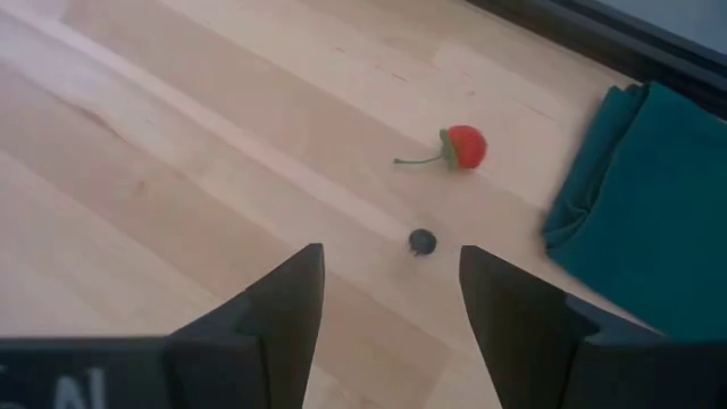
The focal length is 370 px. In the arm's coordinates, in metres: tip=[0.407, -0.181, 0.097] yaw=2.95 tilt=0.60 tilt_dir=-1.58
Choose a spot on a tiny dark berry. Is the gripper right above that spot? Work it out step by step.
Tiny dark berry: pixel (423, 240)
Spot straight below the gripper: (403, 277)
Error right in the picture ≈ 0.012 m
Error up in the picture ≈ 0.020 m
Picture right, in the arm's axes = (cos(yaw), sin(yaw)) = (cos(2.95), sin(2.95)) = (-0.982, 0.190)
Picture up, in the arm's axes = (-sin(yaw), cos(yaw)) = (-0.190, -0.982)
Move = error right × picture right + error up × picture up = 0.012 × (-0.982, 0.190) + 0.020 × (-0.190, -0.982) = (-0.016, -0.017) m
Goal = tip + move = (0.407, -0.181) + (-0.016, -0.017) = (0.391, -0.198) m
Length of the move = √((-0.016)² + (-0.017)²) = 0.023 m
Lined up (within 0.02 m)? 0.023 ≥ 0.02, so no
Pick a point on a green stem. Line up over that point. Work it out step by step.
Green stem: pixel (398, 160)
Spot straight below the gripper: (403, 277)
Error right in the picture ≈ -0.001 m
Error up in the picture ≈ 0.068 m
Picture right, in the arm's axes = (cos(yaw), sin(yaw)) = (cos(2.95), sin(2.95)) = (-0.982, 0.190)
Picture up, in the arm's axes = (-sin(yaw), cos(yaw)) = (-0.190, -0.982)
Move = error right × picture right + error up × picture up = -0.001 × (-0.982, 0.190) + 0.068 × (-0.190, -0.982) = (-0.012, -0.067) m
Goal = tip + move = (0.407, -0.181) + (-0.012, -0.067) = (0.395, -0.248) m
Length of the move = √((-0.012)² + (-0.067)²) = 0.068 m
Lined up to begin with (within 0.02 m)? 0.068 ≥ 0.02, so no
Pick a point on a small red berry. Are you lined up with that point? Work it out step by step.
Small red berry: pixel (462, 152)
Spot straight below the gripper: (403, 277)
Error right in the picture ≈ 0.036 m
Error up in the picture ≈ 0.069 m
Picture right, in the arm's axes = (cos(yaw), sin(yaw)) = (cos(2.95), sin(2.95)) = (-0.982, 0.190)
Picture up, in the arm's axes = (-sin(yaw), cos(yaw)) = (-0.190, -0.982)
Move = error right × picture right + error up × picture up = 0.036 × (-0.982, 0.190) + 0.069 × (-0.190, -0.982) = (-0.048, -0.061) m
Goal = tip + move = (0.407, -0.181) + (-0.048, -0.061) = (0.359, -0.242) m
Length of the move = √((-0.048)² + (-0.061)²) = 0.078 m
Lined up (within 0.02 m)? 0.078 ≥ 0.02, so no
